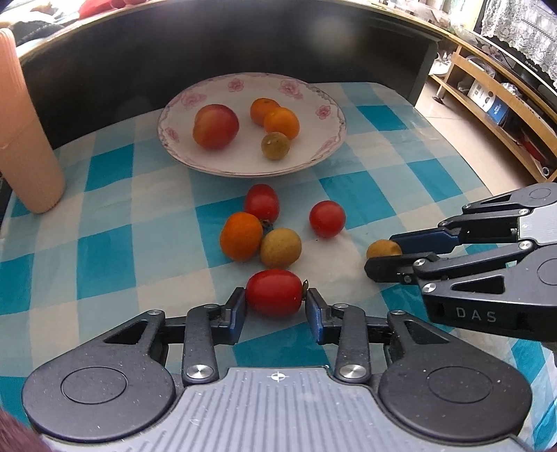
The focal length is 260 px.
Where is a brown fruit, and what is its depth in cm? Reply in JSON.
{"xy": [280, 248], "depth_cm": 17.2}
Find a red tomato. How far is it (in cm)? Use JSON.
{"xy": [273, 292], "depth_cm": 14.0}
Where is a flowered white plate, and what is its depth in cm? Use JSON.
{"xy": [324, 101], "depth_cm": 25.8}
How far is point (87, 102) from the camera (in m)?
0.217
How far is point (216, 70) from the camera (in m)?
0.259
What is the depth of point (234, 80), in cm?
27.4
